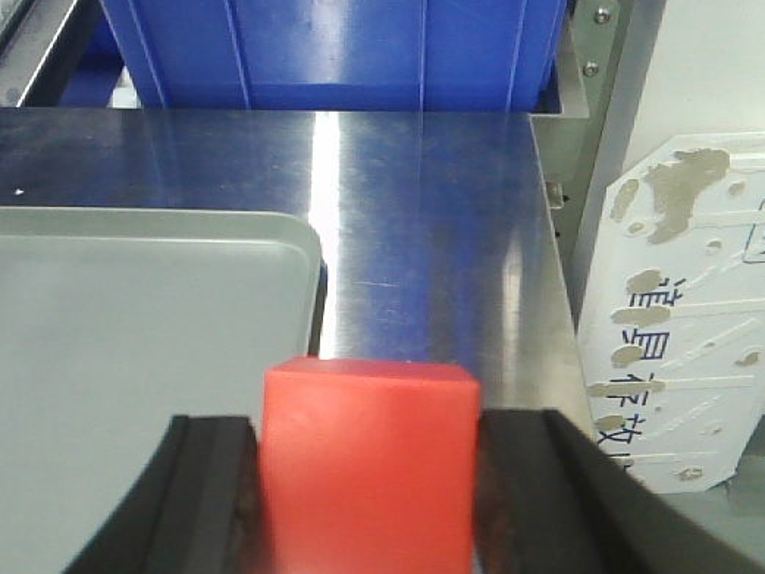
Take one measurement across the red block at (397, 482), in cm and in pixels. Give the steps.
Real size ≈ 3.1 cm
Endpoints: (260, 476), (473, 486)
Apparent size = √((473 − 260)² + (486 − 476)²) = 213 px
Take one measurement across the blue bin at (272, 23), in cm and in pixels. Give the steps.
Real size ≈ 31.9 cm
Endpoints: (110, 23), (560, 23)
Apparent size = 560 − 110 = 450 px
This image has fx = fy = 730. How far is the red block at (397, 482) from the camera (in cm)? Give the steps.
Distance from the camera = focal length × real size ÷ apparent size = 730 × 3.1 ÷ 213 = 10.6 cm
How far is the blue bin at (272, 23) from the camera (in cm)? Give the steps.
Distance from the camera = focal length × real size ÷ apparent size = 730 × 31.9 ÷ 450 = 51.7 cm
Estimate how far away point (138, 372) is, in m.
0.367
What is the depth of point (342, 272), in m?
0.425
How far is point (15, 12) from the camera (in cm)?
73.9
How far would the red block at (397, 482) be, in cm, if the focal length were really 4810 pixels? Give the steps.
Distance from the camera = focal length × real size ÷ apparent size = 4810 × 3.1 ÷ 213 = 70.0 cm
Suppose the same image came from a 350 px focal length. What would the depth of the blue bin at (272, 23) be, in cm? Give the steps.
Distance from the camera = focal length × real size ÷ apparent size = 350 × 31.9 ÷ 450 = 24.8 cm
